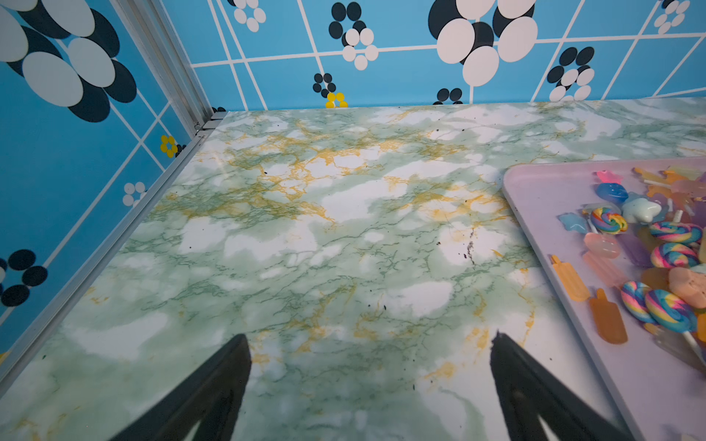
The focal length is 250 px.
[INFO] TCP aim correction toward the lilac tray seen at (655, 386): 7 inches to the right / 3 inches down.
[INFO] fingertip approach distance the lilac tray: 1 inch.
